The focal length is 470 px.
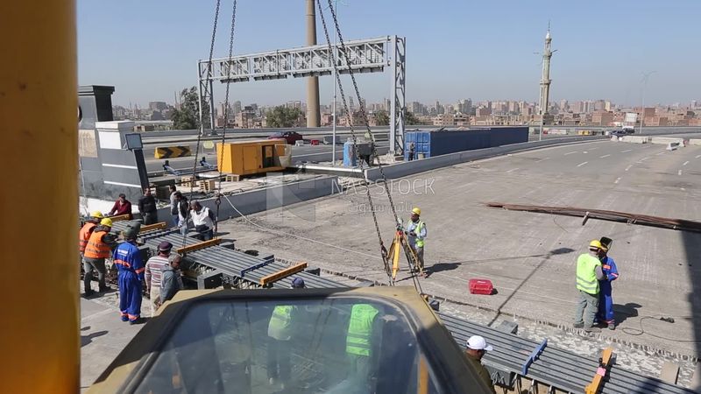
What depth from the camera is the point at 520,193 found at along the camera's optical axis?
2030 cm

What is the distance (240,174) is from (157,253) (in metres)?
12.3

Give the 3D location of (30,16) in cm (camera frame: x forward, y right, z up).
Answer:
(130, -89, 50)

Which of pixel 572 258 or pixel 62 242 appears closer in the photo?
pixel 62 242

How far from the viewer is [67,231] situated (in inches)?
58.9

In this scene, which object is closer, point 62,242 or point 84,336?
point 62,242

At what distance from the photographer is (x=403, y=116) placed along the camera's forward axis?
29.7m

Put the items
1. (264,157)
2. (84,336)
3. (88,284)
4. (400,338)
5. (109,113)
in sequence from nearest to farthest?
(400,338)
(84,336)
(88,284)
(109,113)
(264,157)

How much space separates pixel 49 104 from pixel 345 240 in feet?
38.7

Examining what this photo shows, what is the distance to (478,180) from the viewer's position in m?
23.8

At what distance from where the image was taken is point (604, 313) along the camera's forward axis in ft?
25.6

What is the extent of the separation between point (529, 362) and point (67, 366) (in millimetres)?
4711

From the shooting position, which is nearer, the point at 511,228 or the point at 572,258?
the point at 572,258

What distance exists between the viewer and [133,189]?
13477 millimetres

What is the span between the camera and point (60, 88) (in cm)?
142

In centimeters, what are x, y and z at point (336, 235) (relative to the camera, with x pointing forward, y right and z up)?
(1352, -39, -113)

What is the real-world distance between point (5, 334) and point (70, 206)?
415 mm

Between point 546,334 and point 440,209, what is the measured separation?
9.64 m

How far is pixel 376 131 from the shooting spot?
60188 millimetres

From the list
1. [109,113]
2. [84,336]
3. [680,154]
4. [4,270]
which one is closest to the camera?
[4,270]

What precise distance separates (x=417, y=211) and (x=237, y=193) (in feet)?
29.5

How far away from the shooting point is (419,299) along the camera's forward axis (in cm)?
227

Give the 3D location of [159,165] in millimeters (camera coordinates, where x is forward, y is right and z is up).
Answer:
(28094, -11501, 1921)
